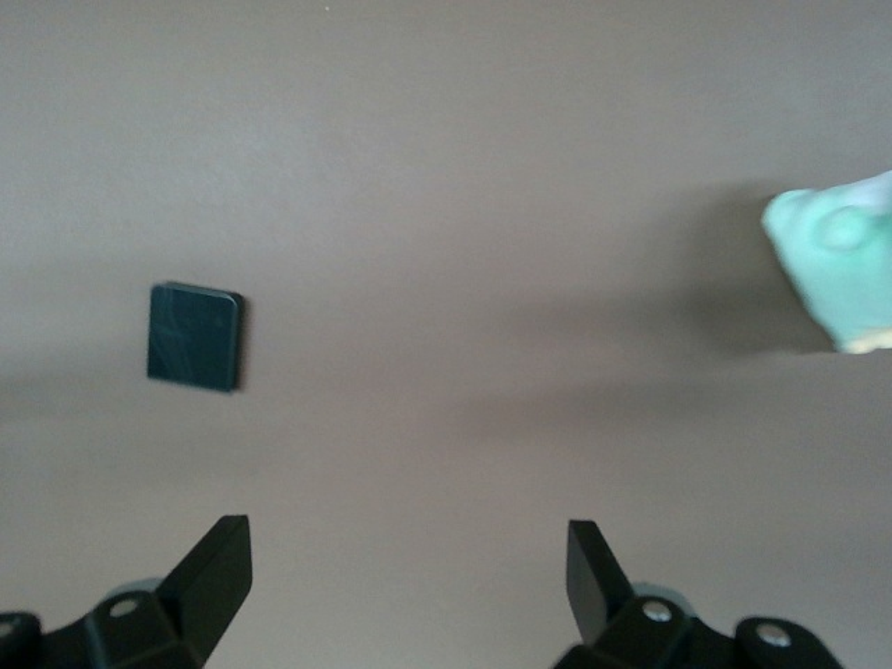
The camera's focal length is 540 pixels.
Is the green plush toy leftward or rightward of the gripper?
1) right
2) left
1

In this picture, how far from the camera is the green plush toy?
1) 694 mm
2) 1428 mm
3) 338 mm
3

